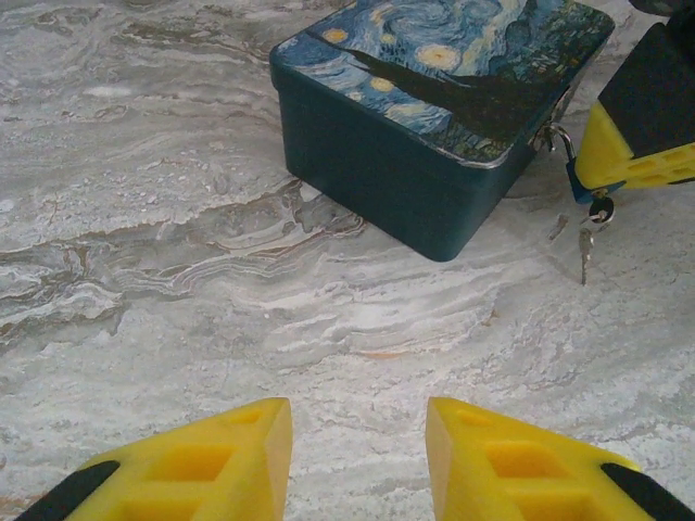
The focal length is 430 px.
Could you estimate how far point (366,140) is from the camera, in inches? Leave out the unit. 8.1
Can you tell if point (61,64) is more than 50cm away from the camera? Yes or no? No.
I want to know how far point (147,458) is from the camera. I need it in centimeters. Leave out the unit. 6.5
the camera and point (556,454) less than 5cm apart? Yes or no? No.
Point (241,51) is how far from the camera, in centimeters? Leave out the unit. 34.5
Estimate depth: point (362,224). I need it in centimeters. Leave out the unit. 24.9
